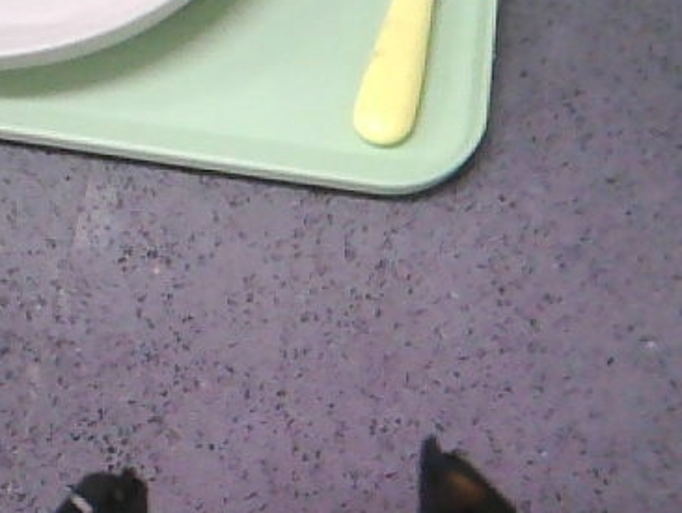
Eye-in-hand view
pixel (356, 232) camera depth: 32 centimetres.
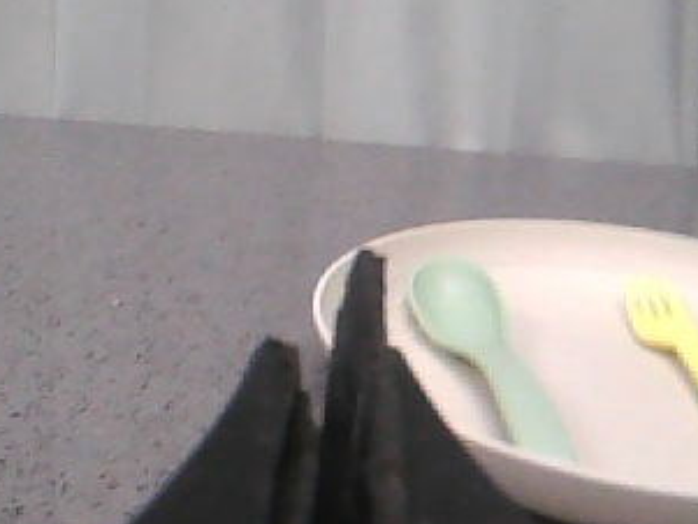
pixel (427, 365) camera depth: 43 centimetres.
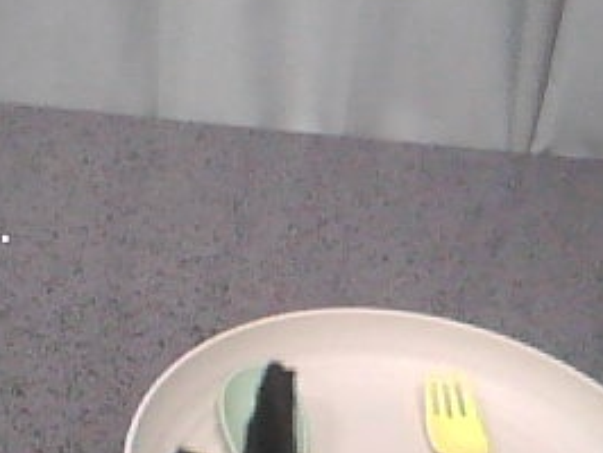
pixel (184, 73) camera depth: 74 centimetres.
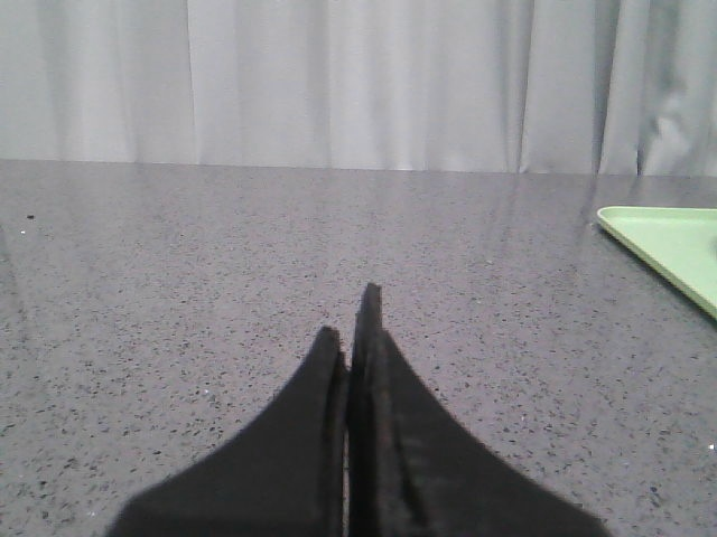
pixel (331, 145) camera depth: 74 centimetres.
